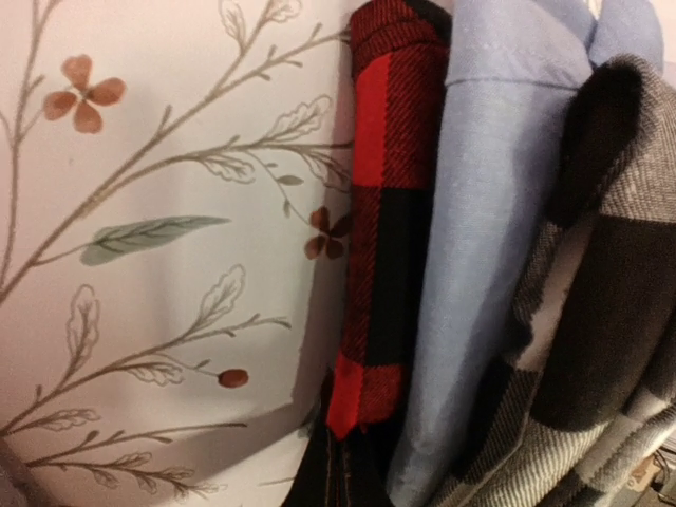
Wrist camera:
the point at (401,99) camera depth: 7 cm.
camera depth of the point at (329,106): 8 cm.
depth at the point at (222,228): 7 cm.
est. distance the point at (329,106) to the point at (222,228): 4 cm.
